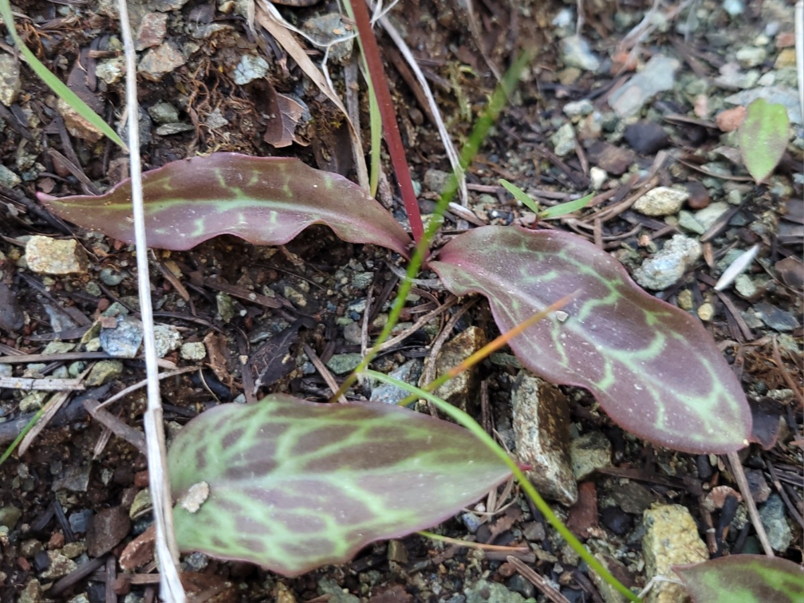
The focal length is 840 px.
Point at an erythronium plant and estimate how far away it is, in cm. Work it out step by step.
Pixel: (363, 461)
Edge pixels: (40, 196), (735, 379)
Span in pixels = sqrt((735 - 40)^2 + (379 - 196)^2) = 719 px
Physical span: about 15.4 cm
Depth = focal length * physical span / span in pixels = 840 * 15.4 / 719 = 18.0 cm
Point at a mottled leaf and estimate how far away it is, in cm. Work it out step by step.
Pixel: (236, 204)
Edge pixels: (39, 197), (386, 210)
Span in pixels = sqrt((386 - 39)^2 + (210 - 197)^2) = 347 px
Physical span: about 8.2 cm
Depth = focal length * physical span / span in pixels = 840 * 8.2 / 347 = 19.9 cm
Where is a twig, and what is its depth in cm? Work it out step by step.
Pixel: (433, 105)
Edge pixels: (386, 17), (467, 200)
Span in pixels = sqrt((467 - 386)^2 + (200 - 17)^2) = 200 px
Physical span: about 5.4 cm
Depth = focal length * physical span / span in pixels = 840 * 5.4 / 200 = 22.7 cm
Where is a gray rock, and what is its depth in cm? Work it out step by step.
Pixel: (543, 437)
Edge pixels: (526, 370), (563, 504)
Span in pixels = sqrt((563 - 526)^2 + (504 - 370)^2) = 139 px
Physical span: about 3.1 cm
Depth = focal length * physical span / span in pixels = 840 * 3.1 / 139 = 18.7 cm
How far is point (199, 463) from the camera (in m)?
0.177
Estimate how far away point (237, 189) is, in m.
0.200
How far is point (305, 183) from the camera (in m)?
0.204
